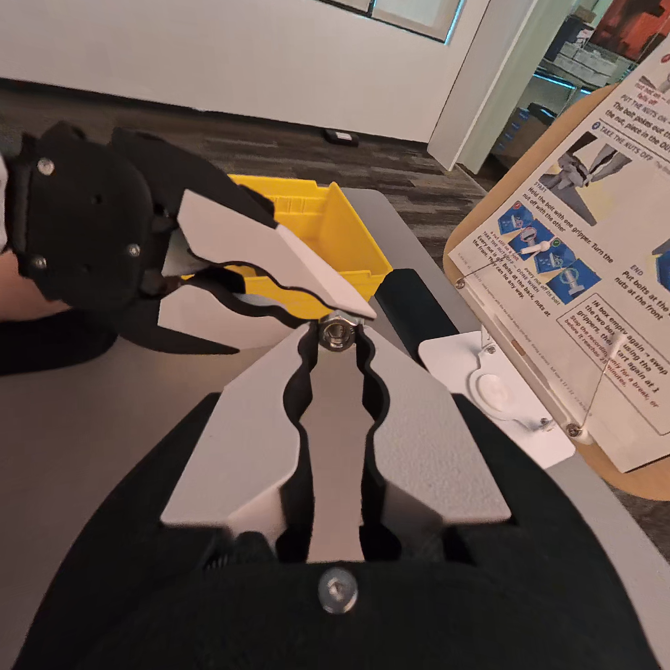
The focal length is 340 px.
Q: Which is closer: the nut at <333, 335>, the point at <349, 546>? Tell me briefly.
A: Looks like the nut at <333, 335>.
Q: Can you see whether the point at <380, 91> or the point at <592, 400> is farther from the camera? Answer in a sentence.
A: The point at <380, 91> is deeper.
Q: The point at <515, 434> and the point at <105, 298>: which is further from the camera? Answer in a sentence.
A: The point at <515, 434> is deeper.
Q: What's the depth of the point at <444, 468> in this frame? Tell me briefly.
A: 7.1 cm or so.
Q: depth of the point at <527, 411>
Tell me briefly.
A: Roughly 47.5 cm.
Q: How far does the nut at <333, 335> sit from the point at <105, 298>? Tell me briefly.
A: 10.6 cm
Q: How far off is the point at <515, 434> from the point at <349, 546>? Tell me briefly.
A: Looks like 27.6 cm.
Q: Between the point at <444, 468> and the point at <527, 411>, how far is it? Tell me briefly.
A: Close to 48.5 cm.
